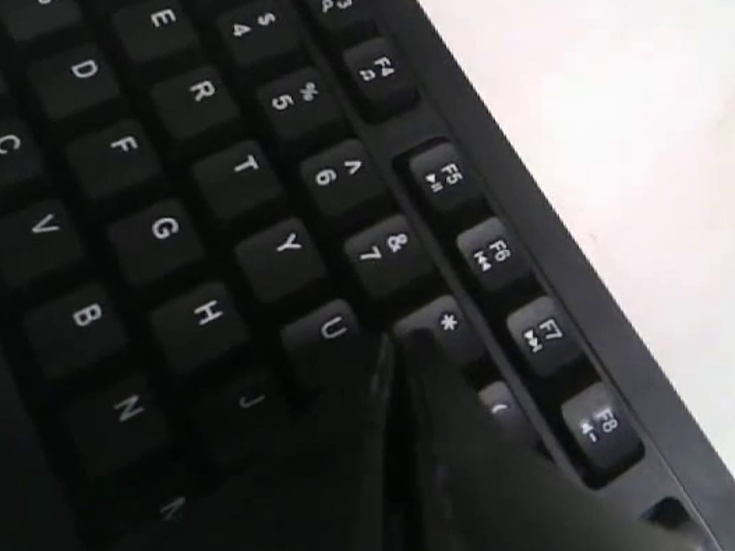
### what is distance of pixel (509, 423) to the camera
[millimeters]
131 mm

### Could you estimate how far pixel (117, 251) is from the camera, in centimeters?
13.1 cm

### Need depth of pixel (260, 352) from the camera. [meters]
0.130 m

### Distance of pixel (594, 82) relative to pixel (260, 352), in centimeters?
11.7 cm

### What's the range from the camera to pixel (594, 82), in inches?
7.2 in

